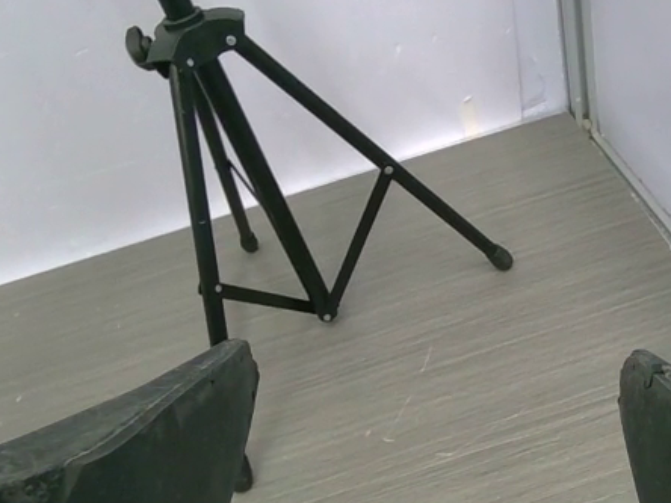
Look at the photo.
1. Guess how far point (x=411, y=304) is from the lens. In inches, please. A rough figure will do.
23 inches.
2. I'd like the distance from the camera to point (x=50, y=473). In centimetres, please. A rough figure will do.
8 centimetres.
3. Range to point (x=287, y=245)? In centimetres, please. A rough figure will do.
55 centimetres.
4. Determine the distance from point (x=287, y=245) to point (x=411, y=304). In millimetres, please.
129 millimetres.
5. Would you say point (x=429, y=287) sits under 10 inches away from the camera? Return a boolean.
False
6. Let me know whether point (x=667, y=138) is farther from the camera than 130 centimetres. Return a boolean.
False
